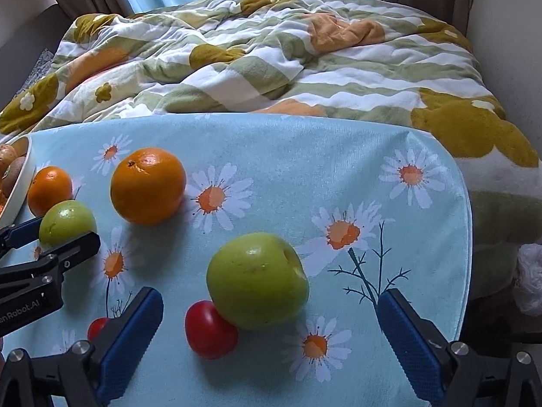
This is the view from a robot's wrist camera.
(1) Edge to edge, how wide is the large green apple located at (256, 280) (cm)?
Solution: 4.9 cm.
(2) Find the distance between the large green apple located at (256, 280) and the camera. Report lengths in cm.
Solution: 11.8 cm.
